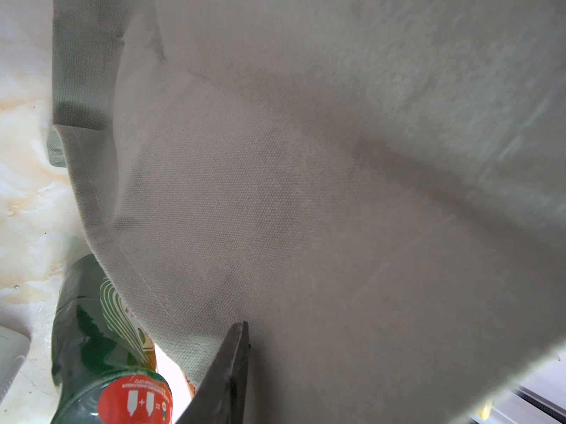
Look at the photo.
Prompt: Determine how far the end effector tips are from the bottle seen at column 109, row 383. I need it in millimetres. Answer in JSON.
Response: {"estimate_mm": 82}

